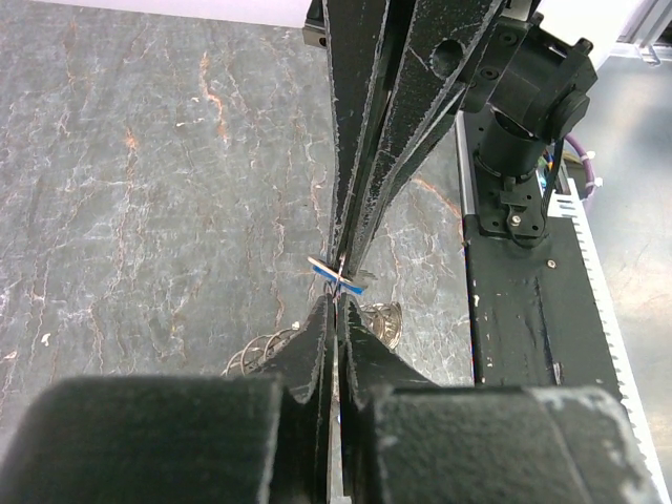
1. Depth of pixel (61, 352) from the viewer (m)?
0.325 m.
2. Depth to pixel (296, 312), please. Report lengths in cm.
35.5 cm.
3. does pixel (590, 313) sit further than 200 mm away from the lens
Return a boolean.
True
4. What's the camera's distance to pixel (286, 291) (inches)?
14.4 in.
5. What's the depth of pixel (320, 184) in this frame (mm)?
435 mm.
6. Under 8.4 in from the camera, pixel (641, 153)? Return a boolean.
False
